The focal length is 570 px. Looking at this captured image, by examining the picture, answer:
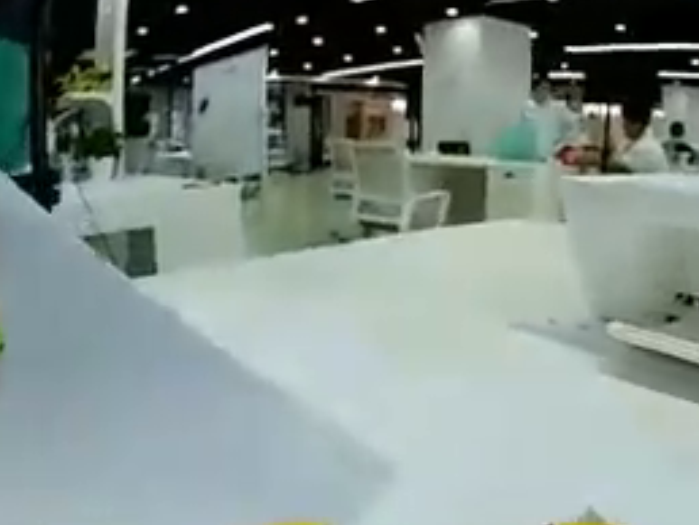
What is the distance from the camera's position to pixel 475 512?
258 millimetres

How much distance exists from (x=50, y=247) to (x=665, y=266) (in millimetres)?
483

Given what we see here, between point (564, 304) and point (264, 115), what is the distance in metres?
2.229

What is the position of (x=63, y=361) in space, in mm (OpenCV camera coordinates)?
(-164, 54, 292)

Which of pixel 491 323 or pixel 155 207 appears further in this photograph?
pixel 155 207

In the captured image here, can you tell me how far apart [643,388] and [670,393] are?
0.86 inches

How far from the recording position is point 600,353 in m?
0.451

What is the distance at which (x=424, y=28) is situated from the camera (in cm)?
514.8

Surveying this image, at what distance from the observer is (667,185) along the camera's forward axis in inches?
16.38

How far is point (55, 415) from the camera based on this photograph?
29.4 centimetres

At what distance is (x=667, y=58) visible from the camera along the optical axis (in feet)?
15.338

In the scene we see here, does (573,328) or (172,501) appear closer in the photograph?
(172,501)

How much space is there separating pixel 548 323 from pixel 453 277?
211 mm

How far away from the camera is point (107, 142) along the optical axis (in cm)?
313.6

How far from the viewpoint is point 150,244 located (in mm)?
2153

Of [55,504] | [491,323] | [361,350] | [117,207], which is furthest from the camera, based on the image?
[117,207]

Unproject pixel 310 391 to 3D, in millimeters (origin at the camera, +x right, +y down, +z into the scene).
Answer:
(-30, 93, 406)

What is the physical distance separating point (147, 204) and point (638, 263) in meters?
1.950

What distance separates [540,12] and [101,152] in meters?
4.278

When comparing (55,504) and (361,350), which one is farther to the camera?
(361,350)

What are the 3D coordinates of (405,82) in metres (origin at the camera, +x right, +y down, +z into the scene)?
(0.508, -1.760, 5.361)

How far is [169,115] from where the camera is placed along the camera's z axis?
5.231 metres

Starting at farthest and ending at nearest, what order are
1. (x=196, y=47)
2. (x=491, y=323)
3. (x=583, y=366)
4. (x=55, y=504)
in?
(x=196, y=47)
(x=491, y=323)
(x=583, y=366)
(x=55, y=504)
